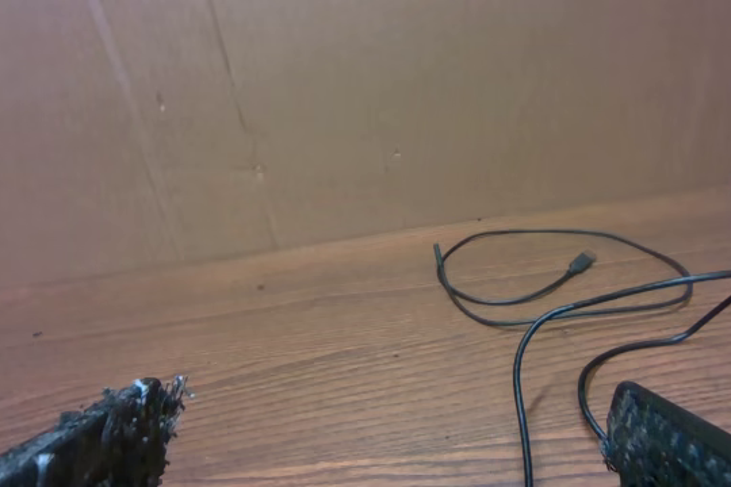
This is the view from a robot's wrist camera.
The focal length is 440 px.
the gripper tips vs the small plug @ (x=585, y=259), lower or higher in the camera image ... Lower.
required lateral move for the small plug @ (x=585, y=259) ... Right.
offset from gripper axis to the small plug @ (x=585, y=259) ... 0.201 meters right and 0.142 meters down.
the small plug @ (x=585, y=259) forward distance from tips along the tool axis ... 0.352 meters.
